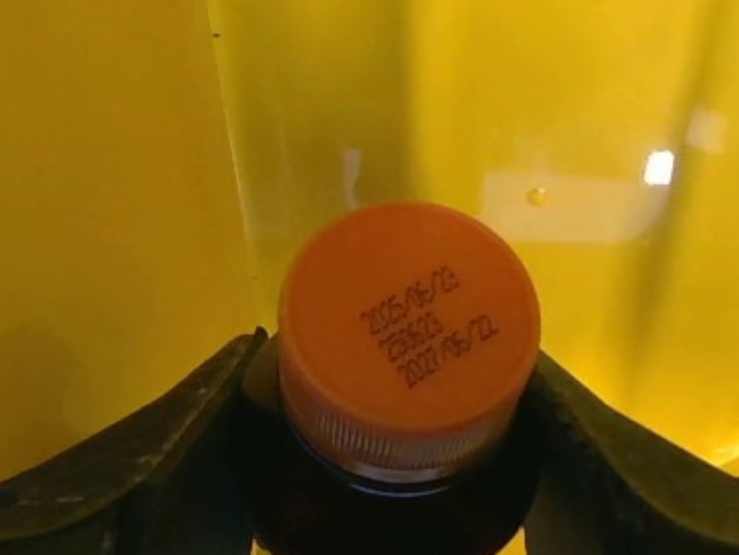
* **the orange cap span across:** 3.2 centimeters
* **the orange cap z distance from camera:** 9.6 centimeters
